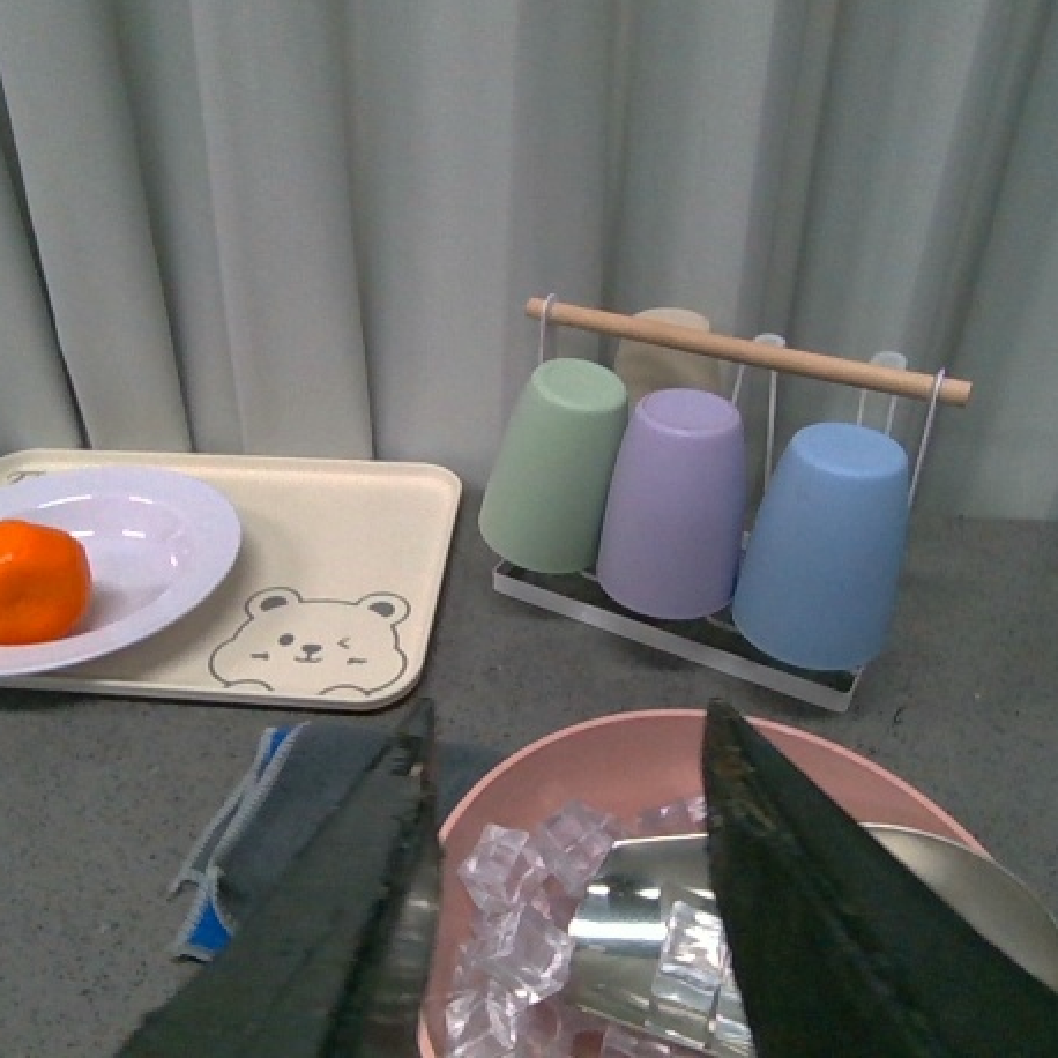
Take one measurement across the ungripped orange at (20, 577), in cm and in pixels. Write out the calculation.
Actual size ≈ 7.1 cm
Opposite edges: (20, 520), (20, 643)
Size in pixels = 643 - 520 = 123 px
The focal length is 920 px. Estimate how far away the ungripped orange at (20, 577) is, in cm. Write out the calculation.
Depth = focal length * actual size / size in pixels = 920 * 7.1 / 123 = 53.1 cm
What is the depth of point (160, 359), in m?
0.70
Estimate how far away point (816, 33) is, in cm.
56.3
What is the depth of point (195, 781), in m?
0.47
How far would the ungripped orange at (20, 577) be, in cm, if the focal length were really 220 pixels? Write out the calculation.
Depth = focal length * actual size / size in pixels = 220 * 7.1 / 123 = 12.7 cm
